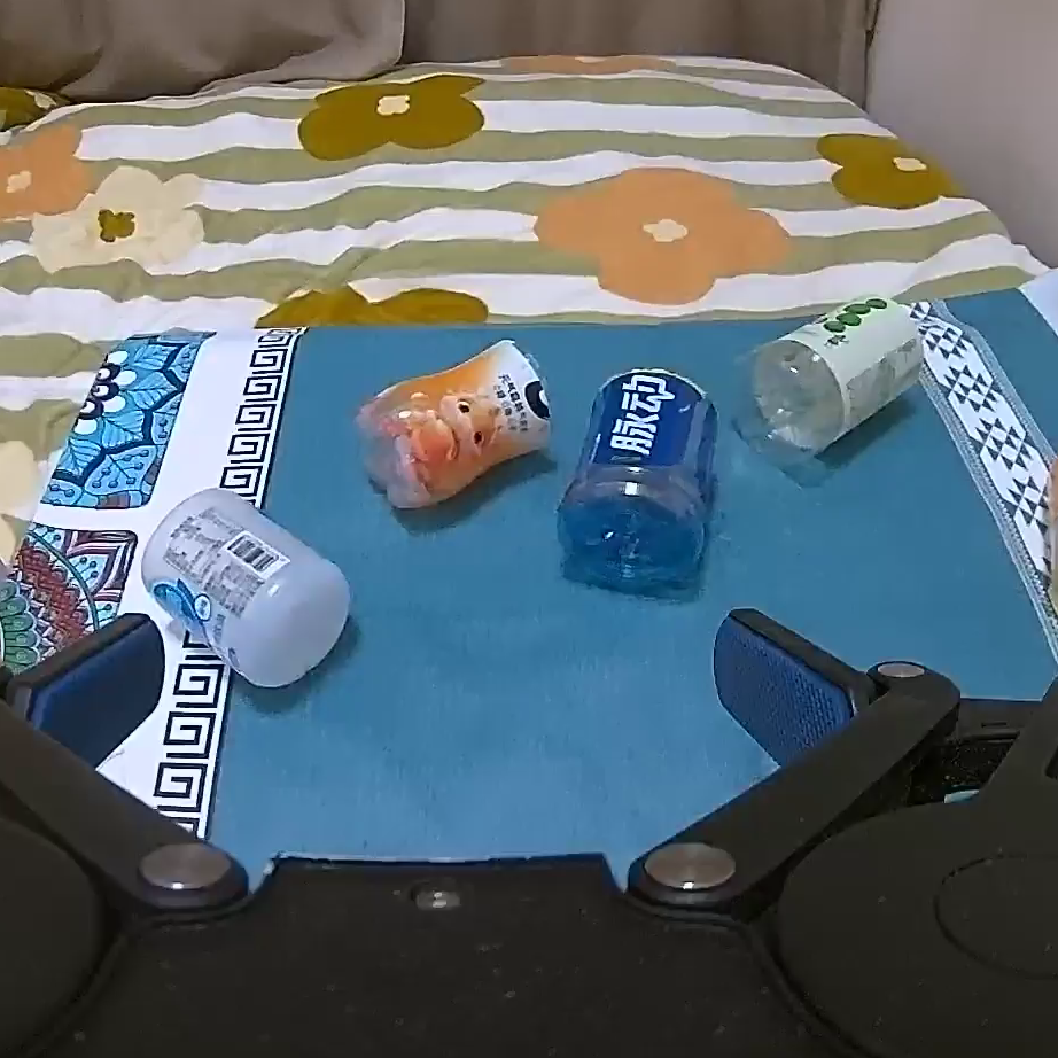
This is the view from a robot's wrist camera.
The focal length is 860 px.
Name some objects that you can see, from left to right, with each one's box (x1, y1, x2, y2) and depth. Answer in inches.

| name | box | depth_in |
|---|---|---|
| white plastic bottle | [142, 489, 350, 686] | 12.7 |
| blue plastic bottle | [559, 369, 717, 593] | 13.8 |
| white plastic bottle | [749, 297, 923, 453] | 16.2 |

